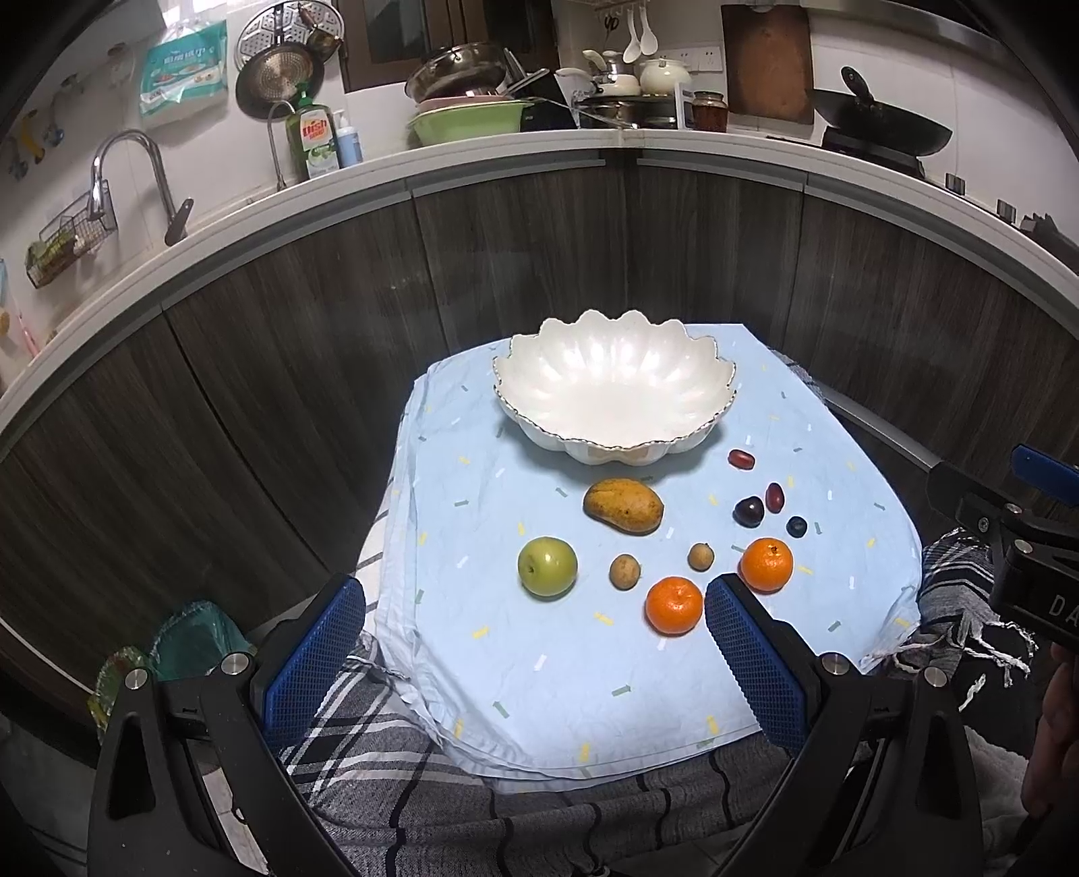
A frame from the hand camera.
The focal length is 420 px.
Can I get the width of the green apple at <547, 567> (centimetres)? 4.8 cm or so.
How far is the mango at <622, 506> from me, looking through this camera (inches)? I'd say 14.1 in.
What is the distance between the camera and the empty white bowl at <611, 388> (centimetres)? Looks like 52.7 cm.
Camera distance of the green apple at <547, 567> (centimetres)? Roughly 30.9 cm.
